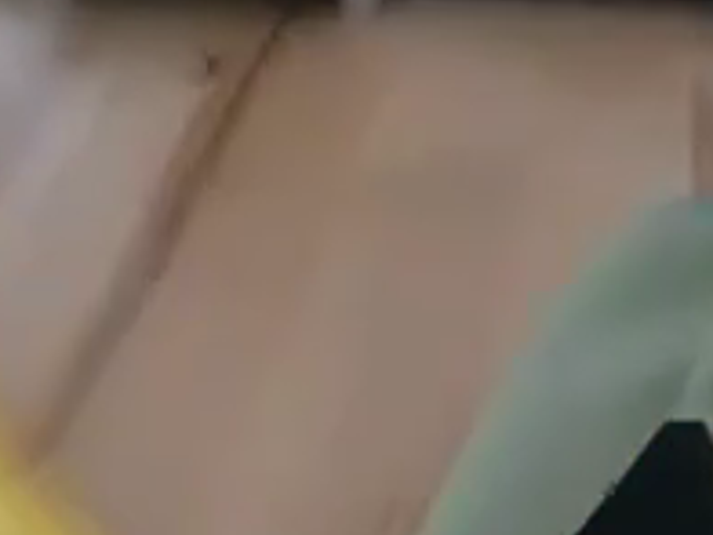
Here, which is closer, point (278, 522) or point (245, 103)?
point (278, 522)

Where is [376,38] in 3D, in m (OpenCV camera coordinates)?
(0.009, -0.080, 0.420)

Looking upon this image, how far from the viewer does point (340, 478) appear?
0.847 ft

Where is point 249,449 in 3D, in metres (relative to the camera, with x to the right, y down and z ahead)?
(-0.022, 0.040, 0.268)

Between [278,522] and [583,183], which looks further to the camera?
[583,183]

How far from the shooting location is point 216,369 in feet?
0.95

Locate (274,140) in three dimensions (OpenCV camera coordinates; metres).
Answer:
(-0.022, -0.038, 0.370)

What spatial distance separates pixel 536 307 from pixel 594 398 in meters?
0.05

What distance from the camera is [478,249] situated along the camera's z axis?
318 millimetres

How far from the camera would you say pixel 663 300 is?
0.27 m

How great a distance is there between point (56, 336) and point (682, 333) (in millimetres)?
150

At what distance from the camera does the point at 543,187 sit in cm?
34.0

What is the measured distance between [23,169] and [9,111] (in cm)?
3.6

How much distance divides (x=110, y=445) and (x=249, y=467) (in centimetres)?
3.2

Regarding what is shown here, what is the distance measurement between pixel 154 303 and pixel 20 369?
0.03 meters

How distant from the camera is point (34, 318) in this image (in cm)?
31.2

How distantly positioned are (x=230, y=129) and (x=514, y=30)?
0.11 metres

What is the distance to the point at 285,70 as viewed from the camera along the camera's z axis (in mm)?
404

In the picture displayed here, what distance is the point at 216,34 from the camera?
0.43 m

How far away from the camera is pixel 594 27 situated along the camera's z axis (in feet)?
1.37
